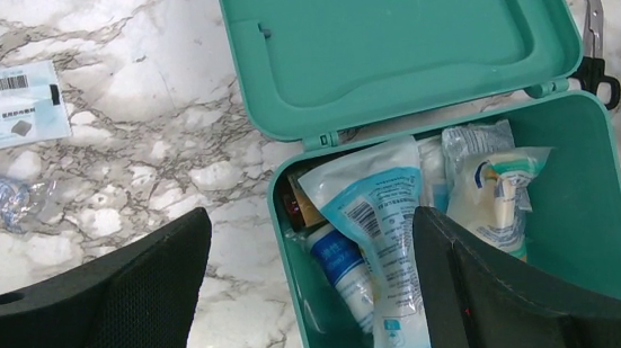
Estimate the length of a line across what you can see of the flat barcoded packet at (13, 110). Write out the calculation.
True size ≈ 5.8 cm
Edge pixels: (5, 68), (20, 144)
Size in pixels = √((20 − 5)² + (144 − 68)²) = 77 px
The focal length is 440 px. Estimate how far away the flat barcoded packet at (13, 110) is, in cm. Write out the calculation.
Depth = focal length × true size / size in pixels = 440 × 5.8 / 77 = 33.1 cm
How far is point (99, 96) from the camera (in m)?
0.339
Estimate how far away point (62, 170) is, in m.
0.334
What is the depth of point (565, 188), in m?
0.319
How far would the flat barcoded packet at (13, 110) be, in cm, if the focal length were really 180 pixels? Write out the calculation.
Depth = focal length × true size / size in pixels = 180 × 5.8 / 77 = 13.6 cm
